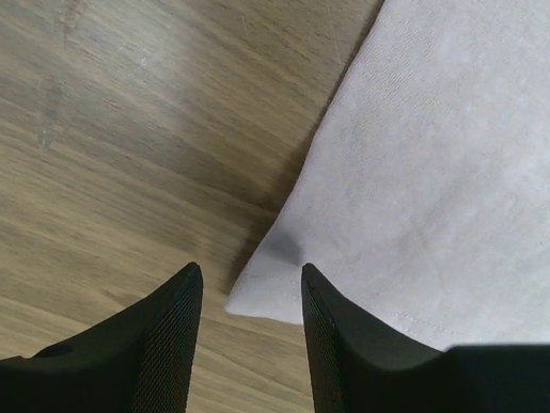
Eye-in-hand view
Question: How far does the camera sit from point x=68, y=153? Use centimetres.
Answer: The depth is 13.6 centimetres.

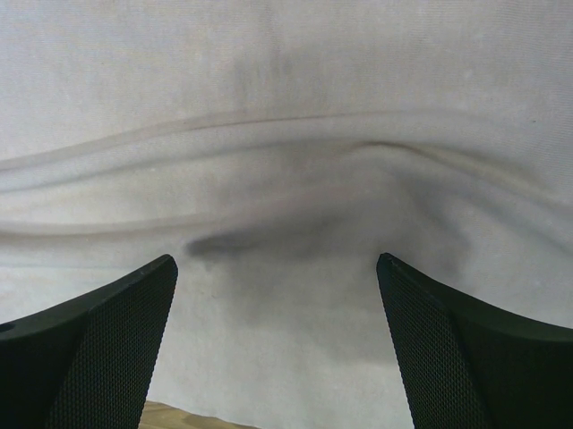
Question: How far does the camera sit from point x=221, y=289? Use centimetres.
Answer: The depth is 17.7 centimetres.

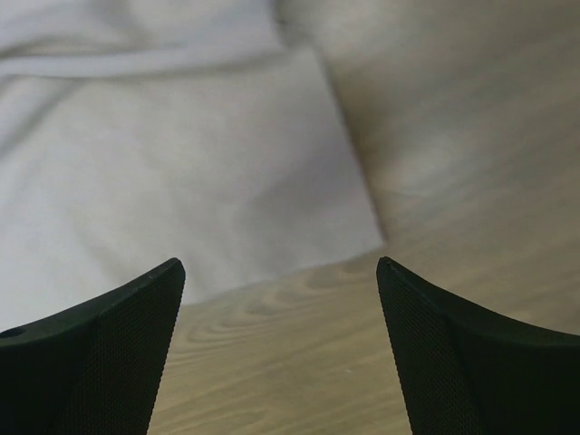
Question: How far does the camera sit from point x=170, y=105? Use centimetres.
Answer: The depth is 17.4 centimetres.

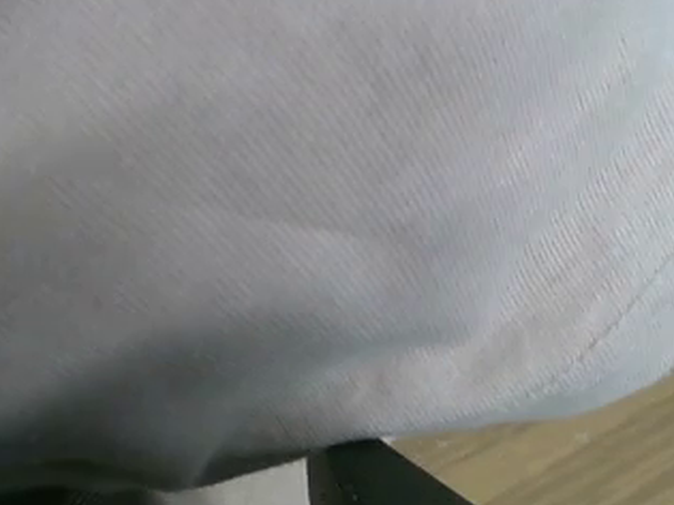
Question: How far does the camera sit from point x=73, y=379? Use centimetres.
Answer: The depth is 8.6 centimetres.

